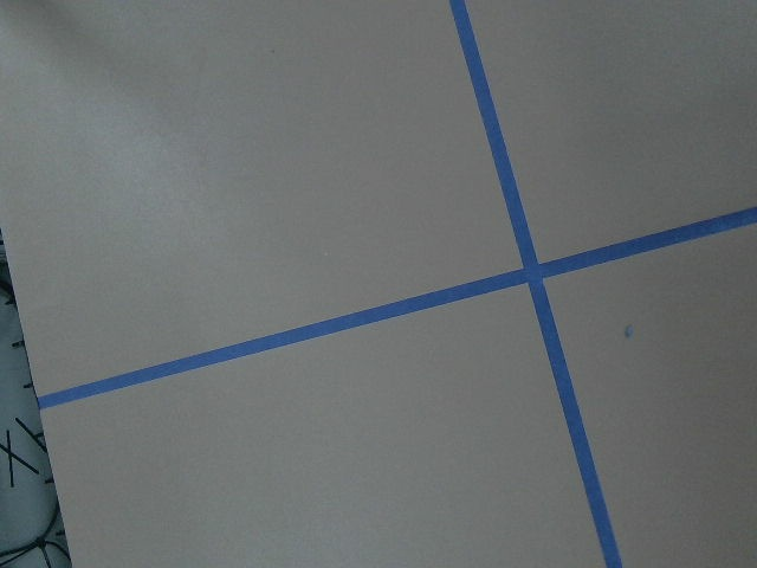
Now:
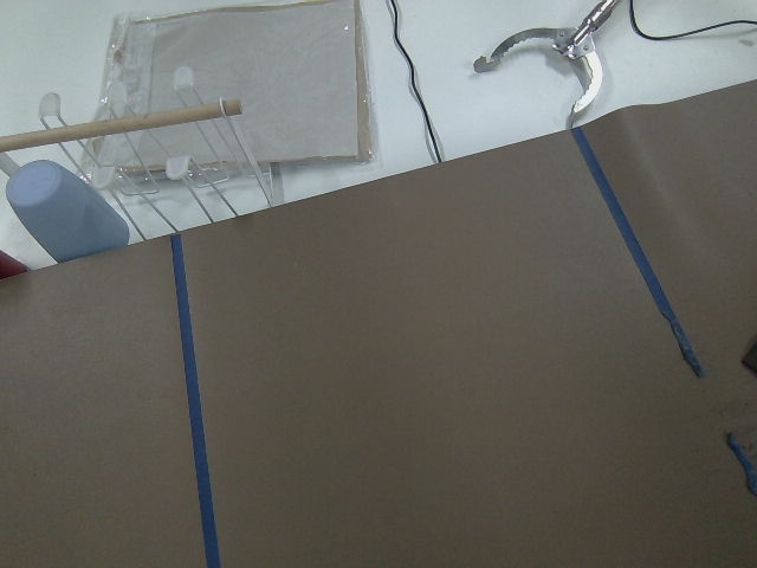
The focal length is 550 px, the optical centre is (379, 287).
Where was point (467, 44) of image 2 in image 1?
out of view
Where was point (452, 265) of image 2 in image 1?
out of view
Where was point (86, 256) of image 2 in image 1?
out of view
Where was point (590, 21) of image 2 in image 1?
out of view
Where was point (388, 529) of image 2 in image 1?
[690, 78]
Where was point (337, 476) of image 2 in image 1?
[625, 26]
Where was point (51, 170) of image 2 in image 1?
out of view
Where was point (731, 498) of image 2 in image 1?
out of view
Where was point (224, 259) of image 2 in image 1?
out of view
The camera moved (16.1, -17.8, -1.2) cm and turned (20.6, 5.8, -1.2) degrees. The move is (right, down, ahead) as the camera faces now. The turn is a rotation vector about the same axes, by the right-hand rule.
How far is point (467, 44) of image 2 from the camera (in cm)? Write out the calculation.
Match in image 1: out of view, so can't triangulate
Depth by eye ≈ 72.2 cm
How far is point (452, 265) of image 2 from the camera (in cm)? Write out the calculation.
Match in image 1: out of view, so can't triangulate
Depth by eye ≈ 49.4 cm
